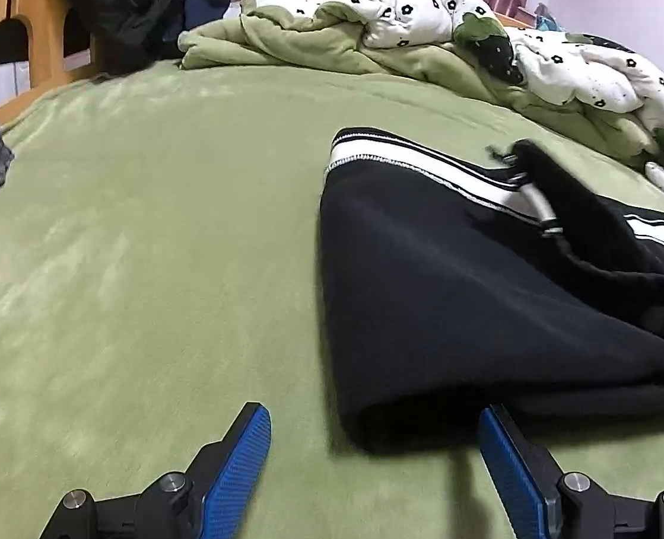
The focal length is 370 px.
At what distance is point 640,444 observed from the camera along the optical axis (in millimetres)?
122

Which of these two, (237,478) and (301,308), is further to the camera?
(301,308)

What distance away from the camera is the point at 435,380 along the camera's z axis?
114mm

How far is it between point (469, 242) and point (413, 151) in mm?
97

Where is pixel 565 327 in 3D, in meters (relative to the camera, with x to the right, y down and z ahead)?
(0.100, 0.023, 0.133)

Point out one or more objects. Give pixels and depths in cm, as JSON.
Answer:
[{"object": "green bed blanket", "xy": [113, 258], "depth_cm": 18.8}]

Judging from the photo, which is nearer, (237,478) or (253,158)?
(237,478)

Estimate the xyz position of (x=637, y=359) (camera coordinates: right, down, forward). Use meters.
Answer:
(0.138, 0.037, 0.120)

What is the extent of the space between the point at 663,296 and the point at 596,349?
81 millimetres

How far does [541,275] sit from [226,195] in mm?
212

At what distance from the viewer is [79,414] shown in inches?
4.48

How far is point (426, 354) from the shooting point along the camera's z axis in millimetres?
123

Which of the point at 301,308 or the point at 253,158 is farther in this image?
the point at 253,158

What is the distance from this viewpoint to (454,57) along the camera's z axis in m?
0.692

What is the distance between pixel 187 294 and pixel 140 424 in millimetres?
71

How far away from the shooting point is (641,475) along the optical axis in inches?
4.24

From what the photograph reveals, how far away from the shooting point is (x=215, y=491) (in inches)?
2.76

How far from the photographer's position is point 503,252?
0.195 metres
